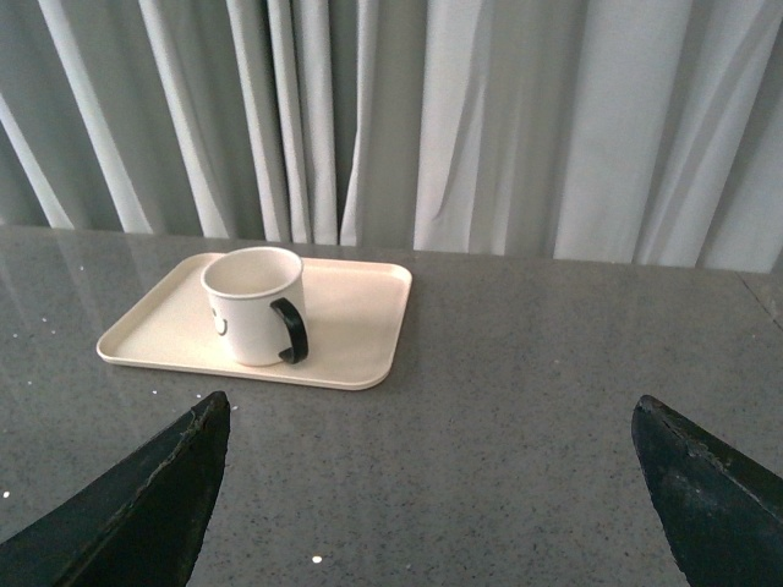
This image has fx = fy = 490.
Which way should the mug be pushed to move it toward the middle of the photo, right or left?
right
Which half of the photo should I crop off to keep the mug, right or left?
right
